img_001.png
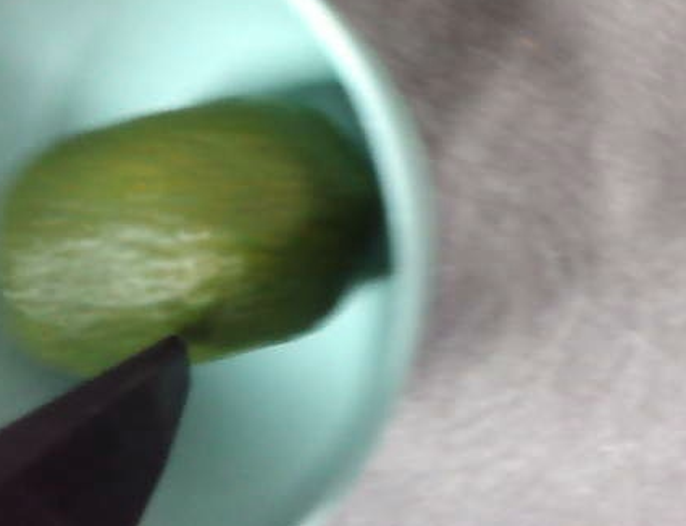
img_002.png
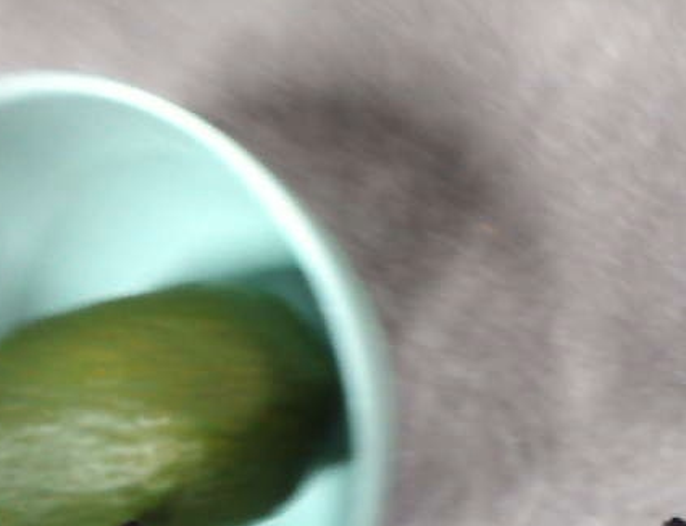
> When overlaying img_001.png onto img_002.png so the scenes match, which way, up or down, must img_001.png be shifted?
Down.
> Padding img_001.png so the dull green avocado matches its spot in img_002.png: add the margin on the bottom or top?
Top.
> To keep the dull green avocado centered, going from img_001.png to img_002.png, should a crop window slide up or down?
Down.
